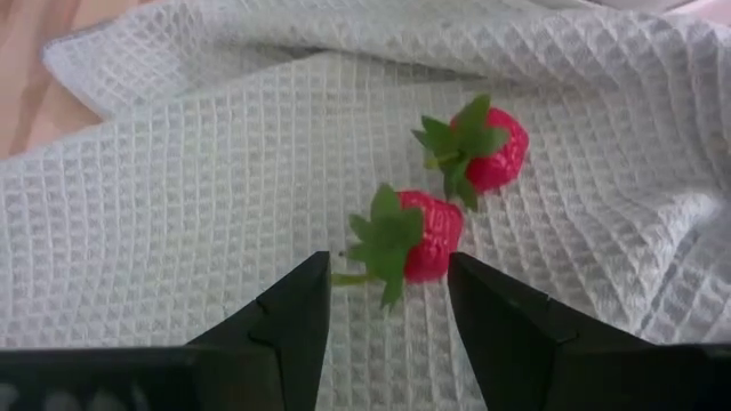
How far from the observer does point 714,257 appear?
4.82 inches

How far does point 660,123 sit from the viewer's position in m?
0.139

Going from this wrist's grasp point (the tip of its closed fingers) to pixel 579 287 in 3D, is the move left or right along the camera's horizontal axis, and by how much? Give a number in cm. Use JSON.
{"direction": "right", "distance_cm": 5.6}

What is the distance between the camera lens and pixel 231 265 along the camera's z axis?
14.9cm

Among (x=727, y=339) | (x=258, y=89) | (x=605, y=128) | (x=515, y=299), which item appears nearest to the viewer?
(x=515, y=299)

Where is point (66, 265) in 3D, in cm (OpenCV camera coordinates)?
(-12.7, 2.7, 15.7)

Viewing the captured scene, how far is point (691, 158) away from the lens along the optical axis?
0.134m

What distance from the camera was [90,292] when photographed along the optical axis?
15.3cm

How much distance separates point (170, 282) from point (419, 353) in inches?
4.02

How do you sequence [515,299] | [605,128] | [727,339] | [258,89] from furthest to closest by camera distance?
[258,89] > [605,128] > [727,339] > [515,299]

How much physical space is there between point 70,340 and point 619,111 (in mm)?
237

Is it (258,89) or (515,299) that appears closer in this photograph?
(515,299)

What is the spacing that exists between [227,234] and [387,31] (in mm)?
109

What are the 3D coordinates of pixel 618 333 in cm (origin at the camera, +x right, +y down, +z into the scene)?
(4.2, 2.2, 6.1)

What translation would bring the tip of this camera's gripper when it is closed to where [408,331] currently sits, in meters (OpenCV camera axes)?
(0.005, 0.025, 0.017)

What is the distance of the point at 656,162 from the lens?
0.139 metres

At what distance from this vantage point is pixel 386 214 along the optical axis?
121 mm

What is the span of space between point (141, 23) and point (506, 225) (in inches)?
8.17

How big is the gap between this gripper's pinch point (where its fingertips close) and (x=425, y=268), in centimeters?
1.3

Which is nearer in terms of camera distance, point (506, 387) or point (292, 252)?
point (506, 387)

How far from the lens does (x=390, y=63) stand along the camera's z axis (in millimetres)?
169

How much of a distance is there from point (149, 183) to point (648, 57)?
7.91 inches

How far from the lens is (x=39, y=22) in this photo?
0.246 m

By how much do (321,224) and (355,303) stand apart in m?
0.035

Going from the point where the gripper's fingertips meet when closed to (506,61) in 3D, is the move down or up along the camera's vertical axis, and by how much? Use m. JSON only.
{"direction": "up", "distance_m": 0.074}

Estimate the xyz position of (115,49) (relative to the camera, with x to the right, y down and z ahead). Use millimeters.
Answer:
(-129, -80, 191)

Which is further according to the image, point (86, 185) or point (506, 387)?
point (86, 185)
